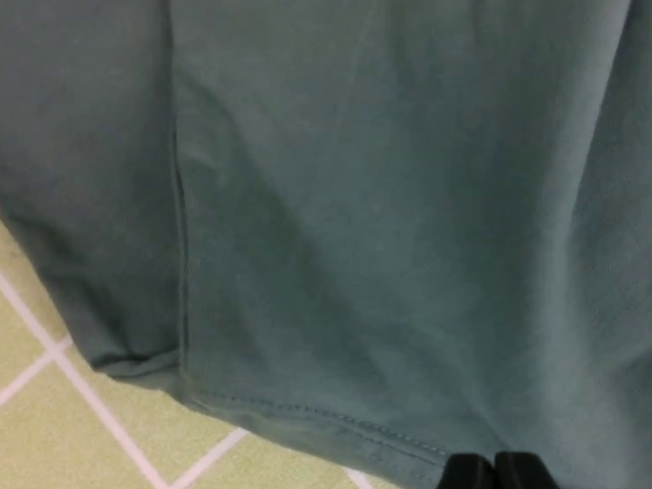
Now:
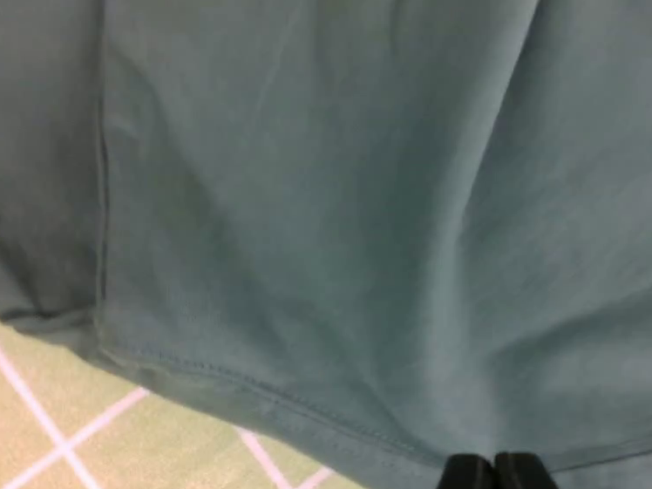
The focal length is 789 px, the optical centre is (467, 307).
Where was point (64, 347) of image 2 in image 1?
[159, 390]
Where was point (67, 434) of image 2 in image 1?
[169, 480]
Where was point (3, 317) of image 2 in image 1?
[95, 364]
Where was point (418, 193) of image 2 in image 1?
[520, 193]
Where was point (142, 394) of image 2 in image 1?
[242, 434]
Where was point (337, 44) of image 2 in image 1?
[419, 34]
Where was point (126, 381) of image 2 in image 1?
[225, 422]
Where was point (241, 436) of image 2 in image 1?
[349, 474]
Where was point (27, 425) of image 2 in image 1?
[130, 474]
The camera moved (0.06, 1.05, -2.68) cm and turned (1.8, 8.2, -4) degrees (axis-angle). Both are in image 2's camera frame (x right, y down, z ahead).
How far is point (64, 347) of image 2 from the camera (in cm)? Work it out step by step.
Match in image 1: (159, 390)
Lens distortion: small
Corrected for the turn = (159, 390) rotated by (-1.8, -8.2, 4) degrees = (12, 395)
Parallax in x = 12 - 64 = -52 px
Pixels from centre = 12 - 467 = -455 px
Depth = (focal length * move right - pixels from centre * move ahead) / parallax = (789 * 0.06 - (-455) * (-2.68)) / (-52) = (47.34 - 1219.4) / (-52) = -1172.06 / (-52) = 22.5 cm
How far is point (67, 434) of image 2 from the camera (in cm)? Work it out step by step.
Match in image 1: (169, 480)
Lens distortion: small
Corrected for the turn = (169, 480) rotated by (-1.8, -8.2, 4) degrees = (15, 492)
Parallax in y = 492 - 434 = 58 px
Pixels from centre = 492 - 307 = 185 px
Depth = (focal length * move down - pixels from centre * move ahead) / parallax = (789 * 1.05 - 185 * (-2.68)) / 58 = (828.45 - (-495.8)) / 58 = 1324.25 / 58 = 22.8 cm
